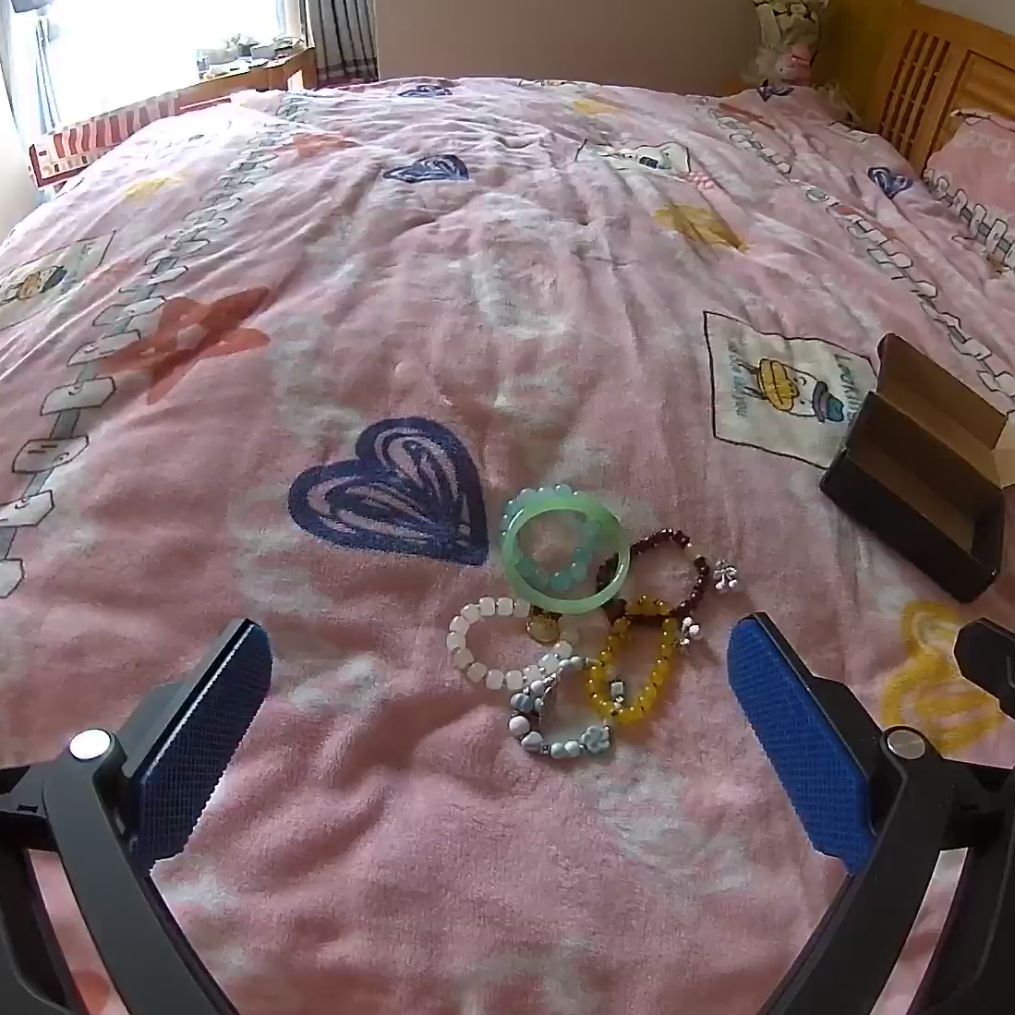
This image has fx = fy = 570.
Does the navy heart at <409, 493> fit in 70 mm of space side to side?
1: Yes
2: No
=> 2
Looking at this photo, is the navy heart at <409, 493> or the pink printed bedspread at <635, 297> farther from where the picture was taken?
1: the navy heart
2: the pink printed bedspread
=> 2
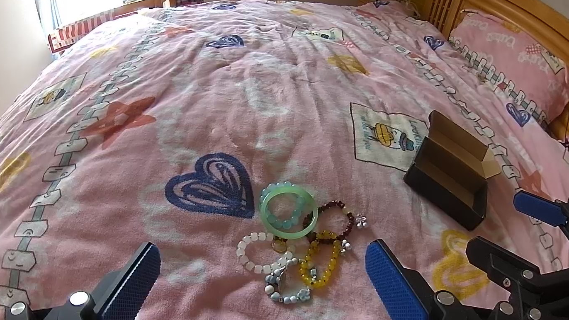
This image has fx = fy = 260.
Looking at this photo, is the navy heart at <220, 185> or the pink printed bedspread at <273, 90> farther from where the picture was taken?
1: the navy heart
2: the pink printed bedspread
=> 2
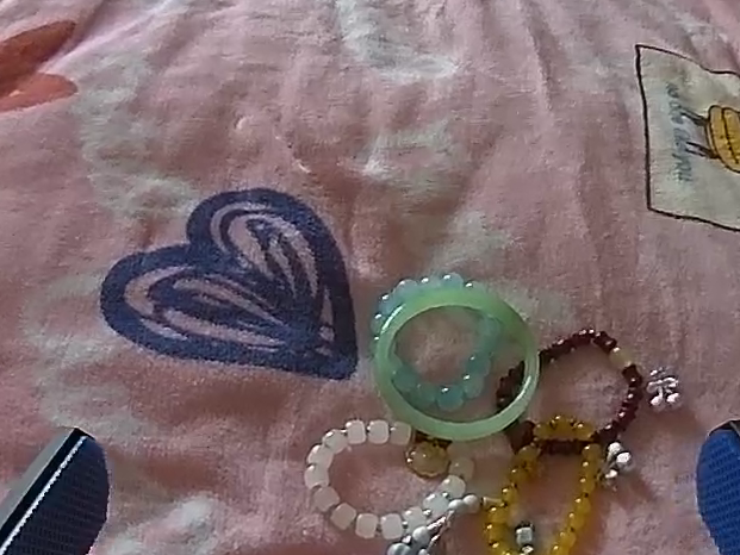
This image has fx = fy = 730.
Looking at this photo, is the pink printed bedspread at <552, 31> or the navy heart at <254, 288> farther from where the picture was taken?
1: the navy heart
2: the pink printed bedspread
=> 2
